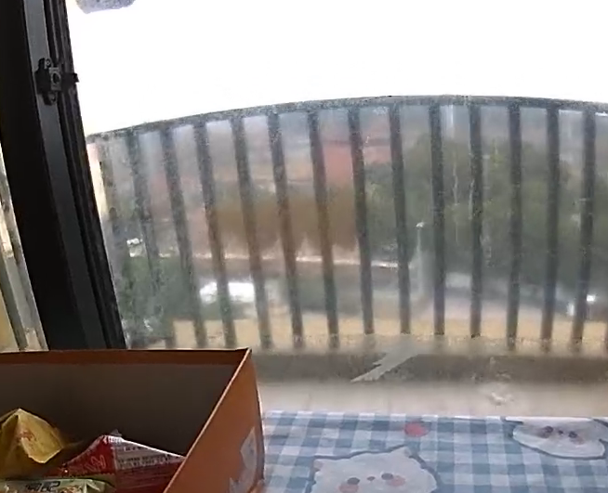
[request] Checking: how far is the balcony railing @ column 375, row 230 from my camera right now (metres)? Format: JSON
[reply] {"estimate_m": 0.678}
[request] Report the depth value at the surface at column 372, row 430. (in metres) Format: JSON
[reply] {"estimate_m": 0.476}
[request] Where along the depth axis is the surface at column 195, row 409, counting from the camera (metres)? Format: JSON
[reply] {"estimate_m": 0.411}
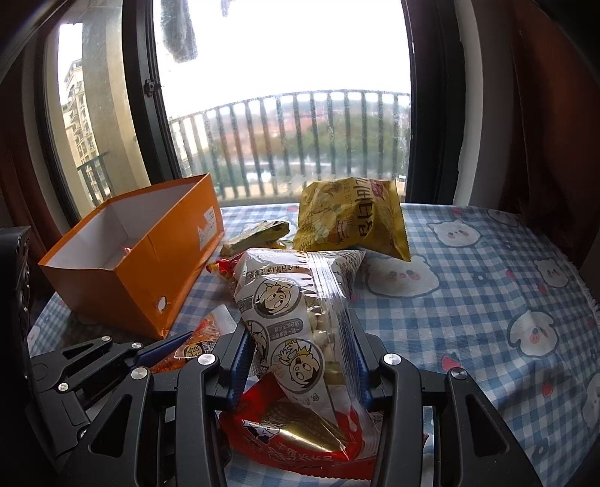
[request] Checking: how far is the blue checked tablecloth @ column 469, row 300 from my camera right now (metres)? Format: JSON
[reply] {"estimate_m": 0.226}
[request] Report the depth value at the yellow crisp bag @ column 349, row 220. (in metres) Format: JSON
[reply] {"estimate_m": 0.281}
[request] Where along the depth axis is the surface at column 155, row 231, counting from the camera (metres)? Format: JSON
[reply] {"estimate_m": 0.210}
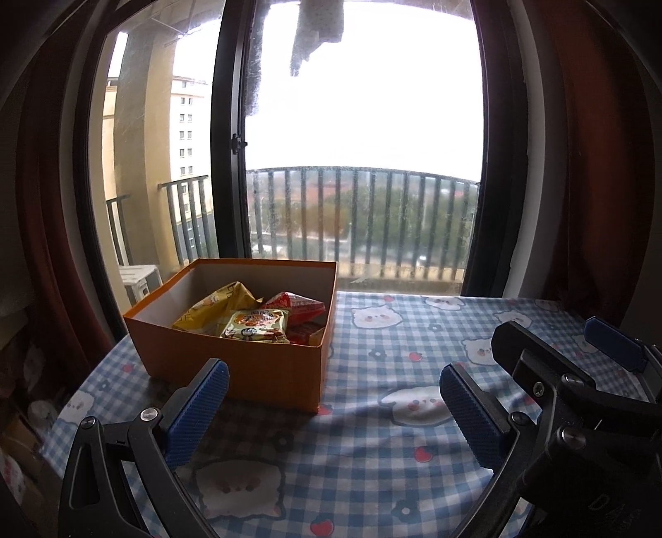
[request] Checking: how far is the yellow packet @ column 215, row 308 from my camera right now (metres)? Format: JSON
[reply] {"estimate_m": 0.354}
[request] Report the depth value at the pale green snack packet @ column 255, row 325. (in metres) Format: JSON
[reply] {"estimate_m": 0.312}
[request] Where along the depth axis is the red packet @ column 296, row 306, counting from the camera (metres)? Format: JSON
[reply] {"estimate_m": 0.368}
